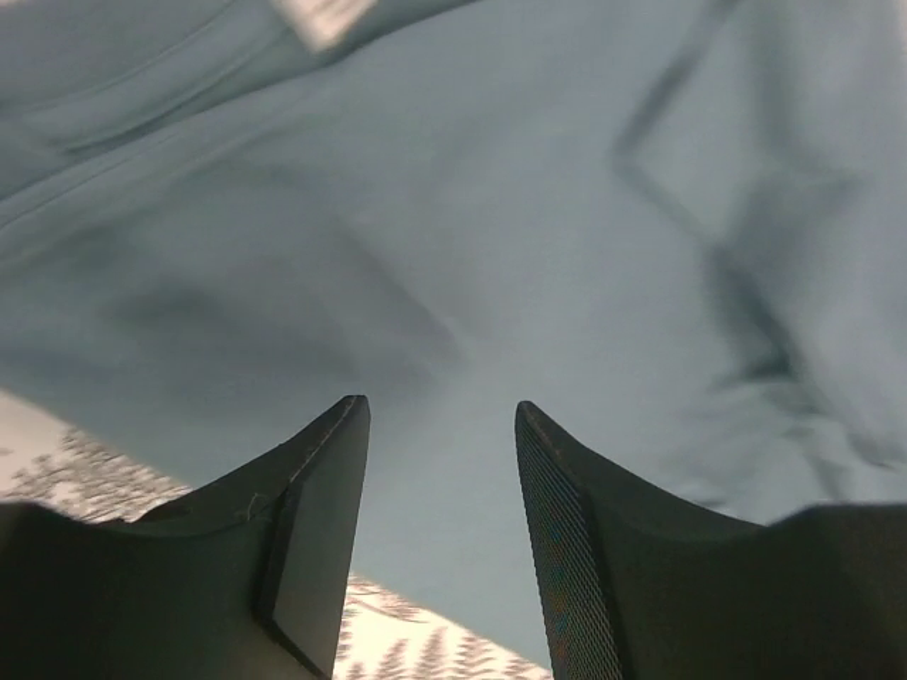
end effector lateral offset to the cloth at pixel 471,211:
right 10 millimetres
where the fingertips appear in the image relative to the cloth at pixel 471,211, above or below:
below
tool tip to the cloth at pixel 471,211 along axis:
54 millimetres
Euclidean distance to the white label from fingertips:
100 millimetres
